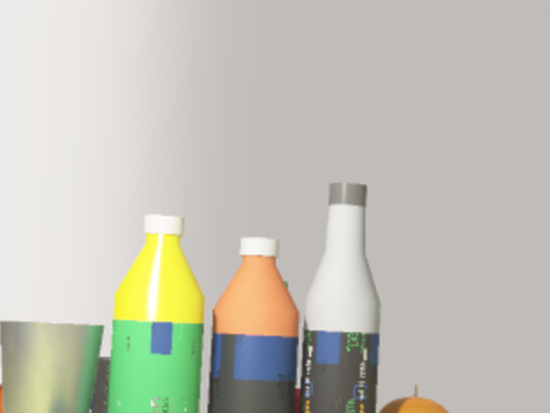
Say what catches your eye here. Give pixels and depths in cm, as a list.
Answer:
- bottle [159,350]: 108.5 cm
- cup [44,387]: 107.0 cm

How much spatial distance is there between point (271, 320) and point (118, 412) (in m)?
0.133

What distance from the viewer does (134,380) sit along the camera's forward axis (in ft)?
3.560

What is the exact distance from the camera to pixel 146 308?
1.087 metres

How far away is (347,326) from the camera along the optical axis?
1.146 metres

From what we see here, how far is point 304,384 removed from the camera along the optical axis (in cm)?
115.9

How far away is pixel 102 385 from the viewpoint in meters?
1.333

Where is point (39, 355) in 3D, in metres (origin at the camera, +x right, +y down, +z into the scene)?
(-0.168, 0.107, 1.069)

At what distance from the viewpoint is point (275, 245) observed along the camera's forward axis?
3.781 ft

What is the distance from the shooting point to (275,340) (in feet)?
3.695

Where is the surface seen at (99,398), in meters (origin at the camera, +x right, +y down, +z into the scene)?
(-0.158, 0.172, 1.346)

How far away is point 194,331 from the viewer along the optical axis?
3.609ft
